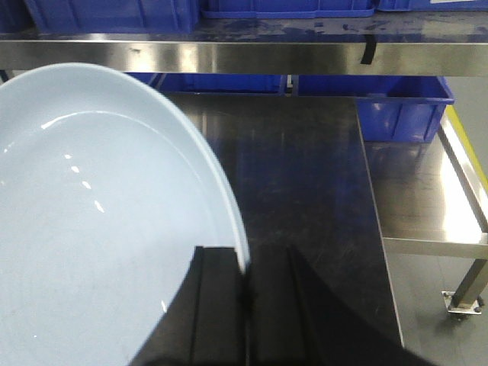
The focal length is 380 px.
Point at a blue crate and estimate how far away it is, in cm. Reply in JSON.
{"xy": [55, 15], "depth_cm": 68.9}
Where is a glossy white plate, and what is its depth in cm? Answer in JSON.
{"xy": [114, 187], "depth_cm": 17.1}
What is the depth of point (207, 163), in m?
0.132
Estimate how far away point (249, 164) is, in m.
0.553
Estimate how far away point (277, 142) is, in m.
0.590
